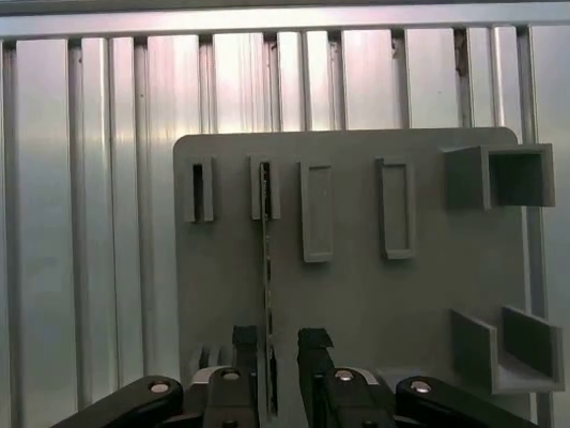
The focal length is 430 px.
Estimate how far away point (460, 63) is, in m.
0.267
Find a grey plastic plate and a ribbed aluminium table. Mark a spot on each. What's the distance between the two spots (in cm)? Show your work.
Grey plastic plate: pixel (356, 301), depth ≈ 24.7 cm
Ribbed aluminium table: pixel (36, 181), depth ≈ 25.4 cm
Gap in the image plane ≈ 20.3 cm
Depth gap = 25.4 − 24.7 = 0.7 cm
Distance = √(gap in the image plane² + depth gap²) = √(20.3² + 0.7²) = 20.3 cm
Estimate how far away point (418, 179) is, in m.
0.249
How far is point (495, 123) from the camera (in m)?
0.261
